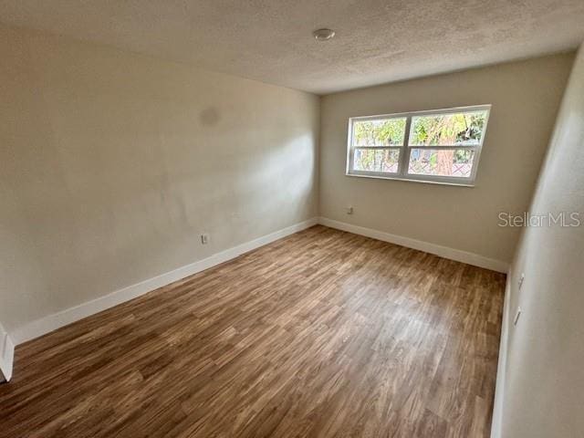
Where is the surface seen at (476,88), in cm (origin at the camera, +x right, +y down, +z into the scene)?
(207, -146, 263)

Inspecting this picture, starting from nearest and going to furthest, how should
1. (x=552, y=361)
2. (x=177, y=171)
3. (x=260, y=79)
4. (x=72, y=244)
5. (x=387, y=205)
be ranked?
1. (x=552, y=361)
2. (x=72, y=244)
3. (x=177, y=171)
4. (x=260, y=79)
5. (x=387, y=205)

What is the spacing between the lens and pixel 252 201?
11.1 ft

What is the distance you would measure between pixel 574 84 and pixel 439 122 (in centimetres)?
131

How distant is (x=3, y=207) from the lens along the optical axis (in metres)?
1.71

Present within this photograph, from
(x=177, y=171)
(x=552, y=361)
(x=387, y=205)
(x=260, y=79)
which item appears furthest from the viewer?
(x=387, y=205)

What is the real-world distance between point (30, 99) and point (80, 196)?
2.44ft

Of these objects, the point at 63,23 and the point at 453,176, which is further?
the point at 453,176

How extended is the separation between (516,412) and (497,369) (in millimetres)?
805

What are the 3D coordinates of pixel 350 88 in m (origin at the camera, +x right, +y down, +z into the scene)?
(0.90, -1.98, 3.58)

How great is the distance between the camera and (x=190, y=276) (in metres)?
2.83

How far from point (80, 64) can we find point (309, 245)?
3130mm

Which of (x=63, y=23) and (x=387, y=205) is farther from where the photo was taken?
(x=387, y=205)

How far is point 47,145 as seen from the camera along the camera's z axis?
71.6 inches

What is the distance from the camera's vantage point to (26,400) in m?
1.46

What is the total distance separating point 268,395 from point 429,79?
3692 millimetres

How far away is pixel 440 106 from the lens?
2914mm

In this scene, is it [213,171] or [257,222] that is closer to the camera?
[213,171]

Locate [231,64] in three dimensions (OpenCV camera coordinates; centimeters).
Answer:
(-62, -159, 242)

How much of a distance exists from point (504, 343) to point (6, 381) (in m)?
3.46

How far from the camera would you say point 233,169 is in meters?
3.05

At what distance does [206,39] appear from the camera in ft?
6.07

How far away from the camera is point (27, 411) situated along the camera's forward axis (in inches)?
54.7
